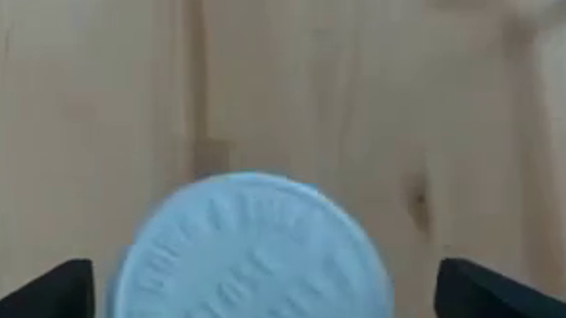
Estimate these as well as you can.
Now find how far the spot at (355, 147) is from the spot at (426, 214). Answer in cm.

3.1 cm

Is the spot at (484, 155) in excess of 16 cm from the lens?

yep

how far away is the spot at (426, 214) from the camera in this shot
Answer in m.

0.203 m

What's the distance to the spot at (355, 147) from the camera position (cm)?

20.4 cm

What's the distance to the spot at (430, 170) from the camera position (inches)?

8.2 in

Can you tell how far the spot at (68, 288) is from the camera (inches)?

3.5 in

